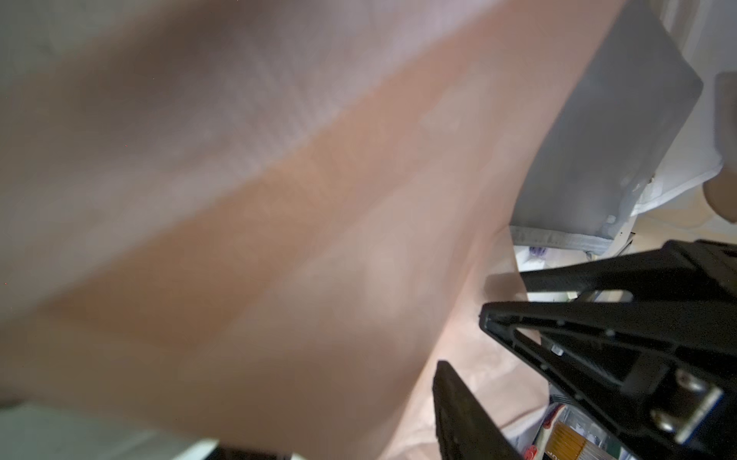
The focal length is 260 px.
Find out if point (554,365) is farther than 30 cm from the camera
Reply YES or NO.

NO

